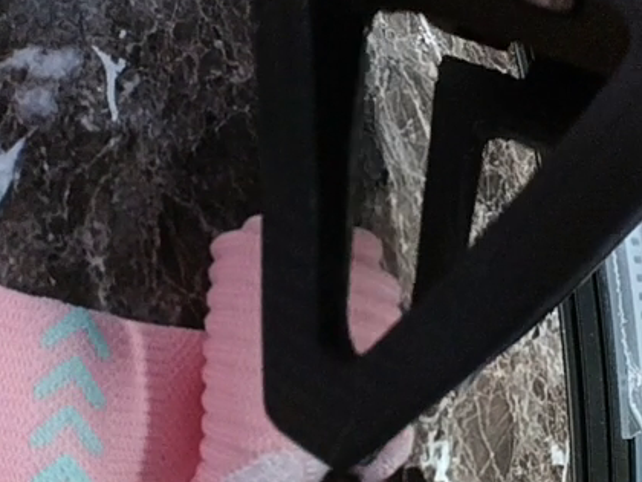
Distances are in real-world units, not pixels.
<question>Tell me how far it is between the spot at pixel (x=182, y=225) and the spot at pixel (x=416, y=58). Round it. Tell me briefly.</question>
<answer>My estimate is 11 cm.</answer>
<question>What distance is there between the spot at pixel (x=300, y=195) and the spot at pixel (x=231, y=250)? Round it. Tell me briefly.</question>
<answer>It comes to 4 cm.</answer>
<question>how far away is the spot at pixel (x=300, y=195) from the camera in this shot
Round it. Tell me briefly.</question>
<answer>About 6 cm from the camera.</answer>
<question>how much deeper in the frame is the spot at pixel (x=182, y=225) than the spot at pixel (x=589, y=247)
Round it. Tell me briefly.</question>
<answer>Around 7 cm, I think.</answer>
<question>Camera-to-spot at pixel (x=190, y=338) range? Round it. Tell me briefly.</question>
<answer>It's 10 cm away.</answer>
